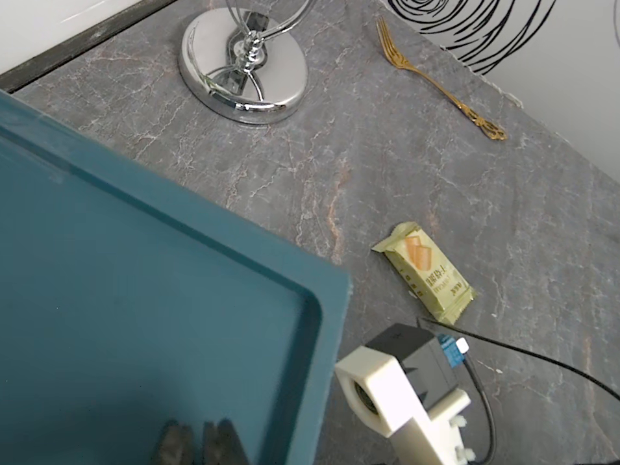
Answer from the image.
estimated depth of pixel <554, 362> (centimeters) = 47.7
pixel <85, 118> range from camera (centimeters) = 35.8
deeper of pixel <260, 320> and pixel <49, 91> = pixel <49, 91>
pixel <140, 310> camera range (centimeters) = 10.5
